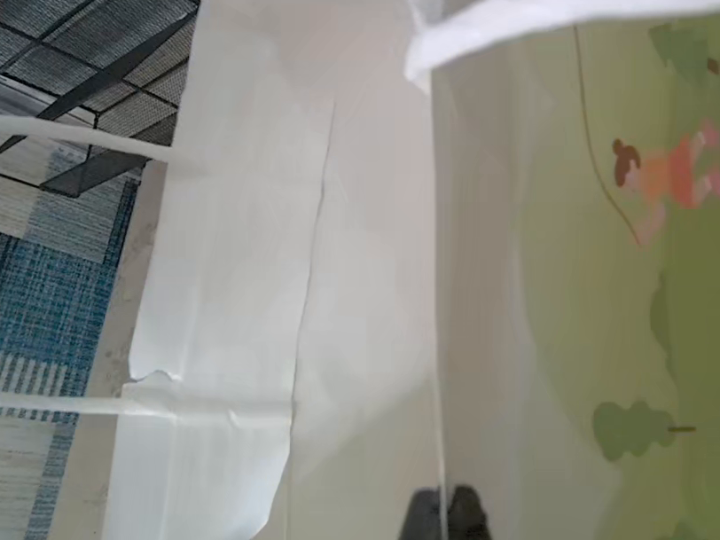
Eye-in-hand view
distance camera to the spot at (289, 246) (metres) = 0.238
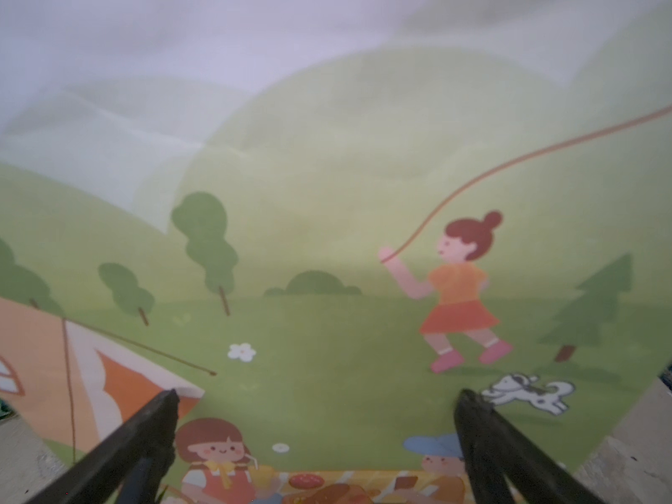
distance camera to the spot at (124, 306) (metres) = 0.085
